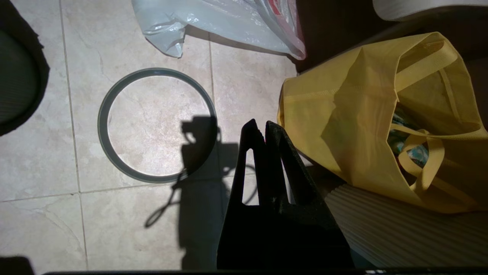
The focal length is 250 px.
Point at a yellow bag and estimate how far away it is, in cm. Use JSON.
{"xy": [405, 71], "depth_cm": 33.5}
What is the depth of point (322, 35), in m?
0.64
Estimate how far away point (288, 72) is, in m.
0.63
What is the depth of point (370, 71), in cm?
34.0
